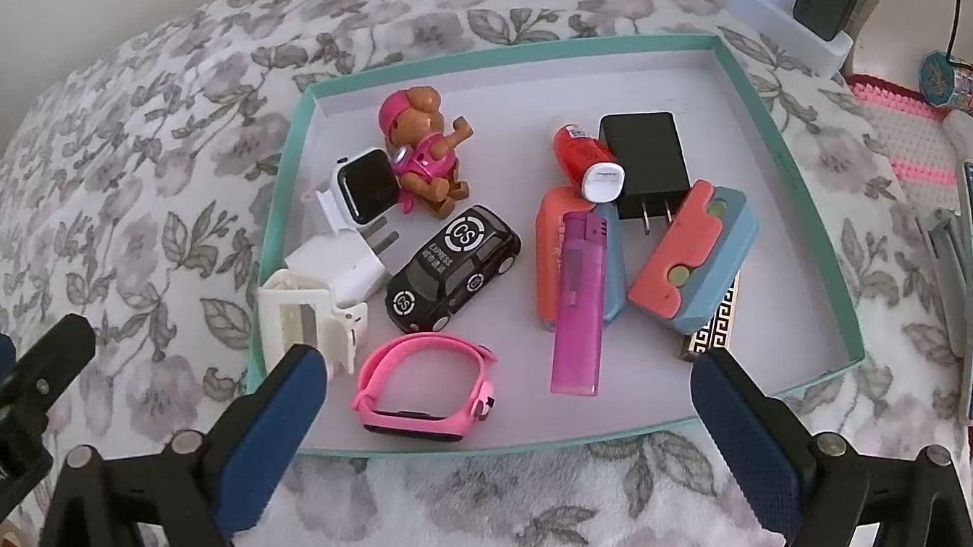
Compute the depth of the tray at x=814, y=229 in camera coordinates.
0.195 meters from the camera.
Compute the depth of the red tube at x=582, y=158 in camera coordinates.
0.203 meters from the camera.
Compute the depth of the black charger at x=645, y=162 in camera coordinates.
0.218 meters from the camera.
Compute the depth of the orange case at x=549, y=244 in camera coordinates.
0.208 meters from the camera.
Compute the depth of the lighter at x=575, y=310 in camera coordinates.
0.179 meters from the camera.
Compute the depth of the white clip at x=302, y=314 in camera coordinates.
0.182 meters from the camera.
